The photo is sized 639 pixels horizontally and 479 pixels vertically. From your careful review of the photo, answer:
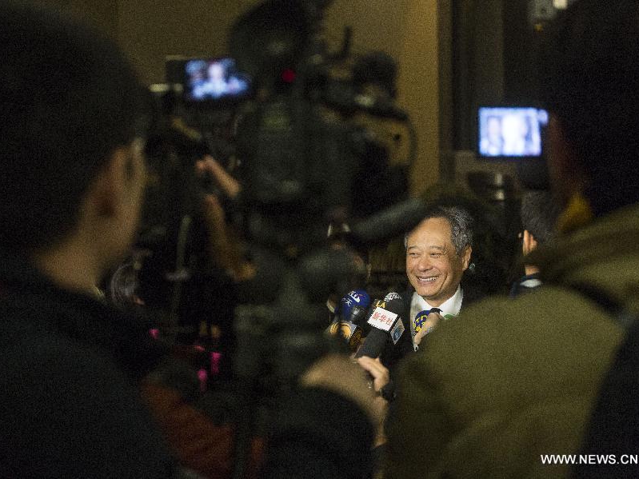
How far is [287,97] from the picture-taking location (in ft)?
3.86

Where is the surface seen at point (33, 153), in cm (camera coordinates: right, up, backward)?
(-27, 8, -85)

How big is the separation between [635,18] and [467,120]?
6404 millimetres

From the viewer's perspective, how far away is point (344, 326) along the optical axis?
2.51 m

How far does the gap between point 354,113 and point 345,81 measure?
0.05 meters

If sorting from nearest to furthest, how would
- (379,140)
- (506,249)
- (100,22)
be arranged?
(379,140) → (506,249) → (100,22)

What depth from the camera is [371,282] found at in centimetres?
368

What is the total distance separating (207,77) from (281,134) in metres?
0.29

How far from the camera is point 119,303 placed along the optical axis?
101 inches

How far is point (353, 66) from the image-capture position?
124cm

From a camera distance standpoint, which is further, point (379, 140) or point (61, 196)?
point (379, 140)

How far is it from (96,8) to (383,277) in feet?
11.0

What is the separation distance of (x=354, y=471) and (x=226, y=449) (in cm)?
27

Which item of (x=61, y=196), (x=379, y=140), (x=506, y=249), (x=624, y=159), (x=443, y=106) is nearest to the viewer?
(x=61, y=196)

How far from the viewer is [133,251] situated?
6.11ft

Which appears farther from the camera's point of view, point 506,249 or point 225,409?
point 506,249

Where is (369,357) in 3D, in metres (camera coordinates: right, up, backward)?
(0.13, -0.30, -2.34)

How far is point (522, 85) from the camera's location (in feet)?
23.7

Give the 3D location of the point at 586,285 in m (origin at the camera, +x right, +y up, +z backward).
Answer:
(0.28, -0.05, -0.96)

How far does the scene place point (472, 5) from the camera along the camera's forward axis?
725 centimetres

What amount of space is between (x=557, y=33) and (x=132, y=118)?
0.50 meters

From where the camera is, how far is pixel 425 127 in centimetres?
701

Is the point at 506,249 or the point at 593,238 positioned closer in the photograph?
the point at 593,238
